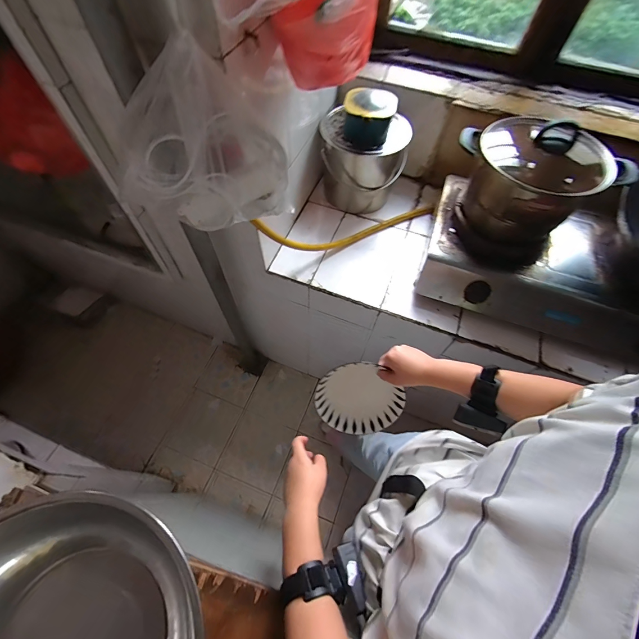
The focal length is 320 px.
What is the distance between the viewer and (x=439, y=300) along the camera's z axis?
0.82 m

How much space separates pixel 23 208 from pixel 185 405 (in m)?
0.92

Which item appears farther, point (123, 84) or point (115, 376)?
point (115, 376)

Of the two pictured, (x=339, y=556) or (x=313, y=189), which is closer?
(x=339, y=556)

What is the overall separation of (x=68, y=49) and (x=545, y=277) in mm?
1050

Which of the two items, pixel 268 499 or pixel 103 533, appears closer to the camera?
pixel 103 533

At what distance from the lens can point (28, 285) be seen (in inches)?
60.33

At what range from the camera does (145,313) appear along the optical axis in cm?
161.8

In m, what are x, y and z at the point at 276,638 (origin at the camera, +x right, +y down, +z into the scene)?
(-0.056, 0.414, 0.414)

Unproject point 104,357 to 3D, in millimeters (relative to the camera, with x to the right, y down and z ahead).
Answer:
(-1044, 186, 1554)

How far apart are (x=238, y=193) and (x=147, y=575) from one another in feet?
1.95

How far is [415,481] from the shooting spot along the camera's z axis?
45.3 centimetres

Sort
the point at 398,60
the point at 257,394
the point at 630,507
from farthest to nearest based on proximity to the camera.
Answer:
the point at 257,394 > the point at 398,60 > the point at 630,507

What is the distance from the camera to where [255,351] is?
150.7 cm

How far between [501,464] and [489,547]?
76 mm

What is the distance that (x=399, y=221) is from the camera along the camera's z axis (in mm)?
977

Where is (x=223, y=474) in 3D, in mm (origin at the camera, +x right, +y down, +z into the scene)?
(-384, 620, 1275)

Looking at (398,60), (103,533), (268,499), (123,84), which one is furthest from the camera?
(268,499)

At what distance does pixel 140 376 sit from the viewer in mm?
1494

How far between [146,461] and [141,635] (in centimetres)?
103.0

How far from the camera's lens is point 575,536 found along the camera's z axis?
183 mm

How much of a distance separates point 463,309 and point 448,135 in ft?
1.78

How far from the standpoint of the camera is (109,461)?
1303mm
